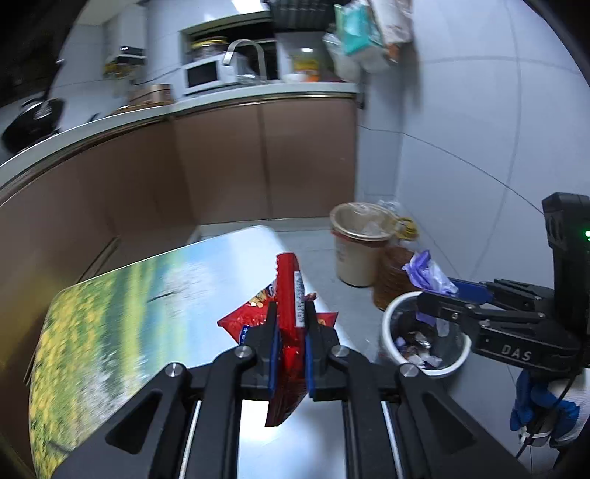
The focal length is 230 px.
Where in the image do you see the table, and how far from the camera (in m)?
[129,313], 0.292 m

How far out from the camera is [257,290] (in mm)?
330

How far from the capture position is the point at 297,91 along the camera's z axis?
830 mm

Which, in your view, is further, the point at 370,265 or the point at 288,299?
the point at 370,265

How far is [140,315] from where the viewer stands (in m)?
0.290

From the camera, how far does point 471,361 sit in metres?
0.420

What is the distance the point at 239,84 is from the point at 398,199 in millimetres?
1220

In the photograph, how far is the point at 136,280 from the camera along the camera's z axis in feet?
1.169

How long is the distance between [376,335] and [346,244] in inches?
13.78

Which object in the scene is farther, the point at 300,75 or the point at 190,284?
the point at 300,75

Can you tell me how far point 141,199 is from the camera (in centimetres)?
71.8

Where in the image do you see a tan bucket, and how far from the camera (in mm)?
(360,247), 782 mm

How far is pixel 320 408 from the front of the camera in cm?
18.9

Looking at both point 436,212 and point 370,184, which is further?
point 370,184

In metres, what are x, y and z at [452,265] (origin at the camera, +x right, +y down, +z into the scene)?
(0.479, 0.052, 0.553)

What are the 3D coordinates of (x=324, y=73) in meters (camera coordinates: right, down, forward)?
(0.210, -1.118, 1.125)

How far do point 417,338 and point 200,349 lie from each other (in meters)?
0.595

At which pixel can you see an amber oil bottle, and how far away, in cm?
(396, 280), 71.0 cm

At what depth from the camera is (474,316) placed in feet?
0.323

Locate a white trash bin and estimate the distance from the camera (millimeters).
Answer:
(424, 335), 564 millimeters

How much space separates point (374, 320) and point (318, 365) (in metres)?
0.801

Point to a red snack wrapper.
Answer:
[288, 295]
